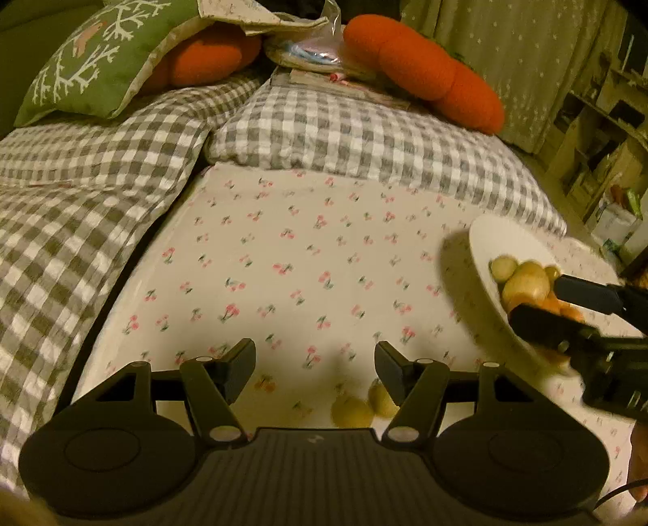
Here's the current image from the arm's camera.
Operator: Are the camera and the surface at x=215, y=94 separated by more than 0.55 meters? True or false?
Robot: false
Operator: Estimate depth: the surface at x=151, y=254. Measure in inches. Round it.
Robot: 10 inches
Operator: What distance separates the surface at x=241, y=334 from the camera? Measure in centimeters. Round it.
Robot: 23 centimeters
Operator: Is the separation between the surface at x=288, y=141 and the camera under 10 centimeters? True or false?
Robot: false
